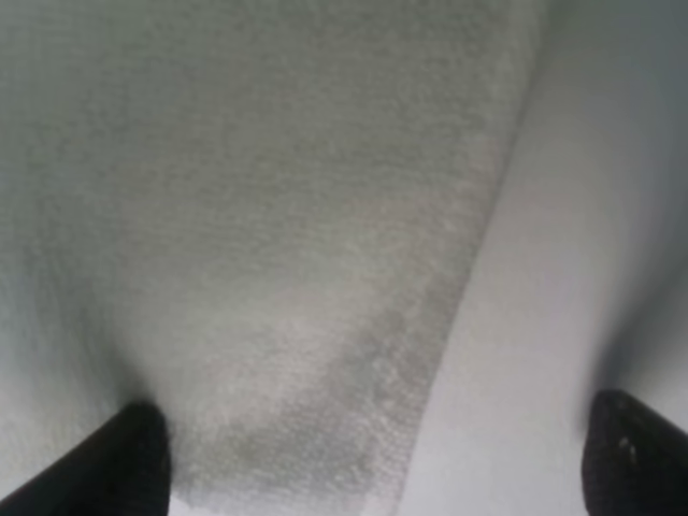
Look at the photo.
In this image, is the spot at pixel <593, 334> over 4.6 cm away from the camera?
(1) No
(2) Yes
2
